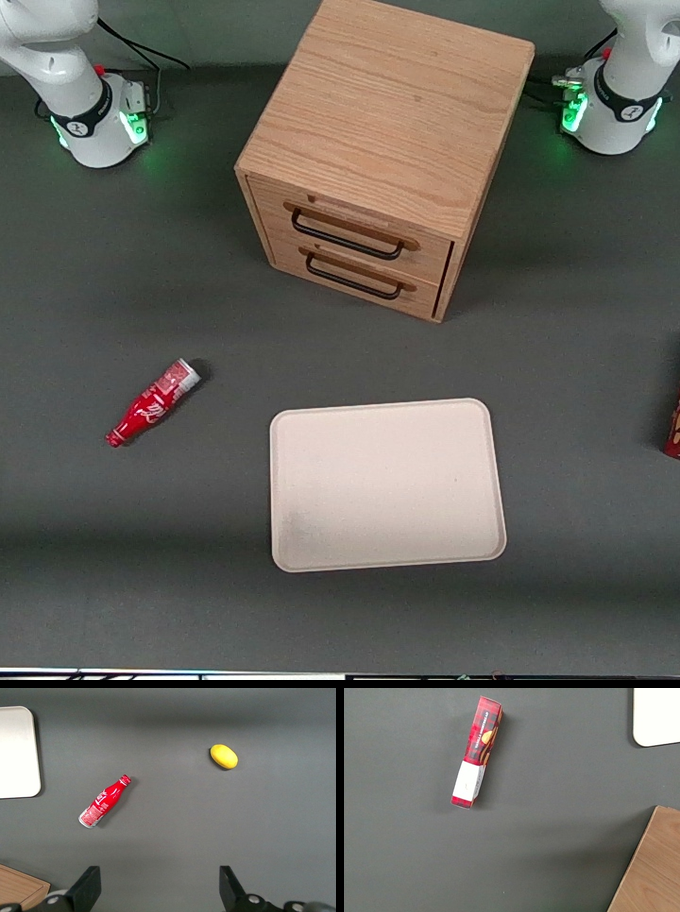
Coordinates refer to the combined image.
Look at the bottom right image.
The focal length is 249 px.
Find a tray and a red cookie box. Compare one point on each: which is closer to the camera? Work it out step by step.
Tray: pixel (672, 708), depth: about 54.4 cm
Red cookie box: pixel (477, 752), depth: about 47.6 cm
Compare the depths: 47.6 < 54.4
Closer: red cookie box
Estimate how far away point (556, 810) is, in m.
0.617
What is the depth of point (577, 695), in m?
0.537
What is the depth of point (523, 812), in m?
0.618
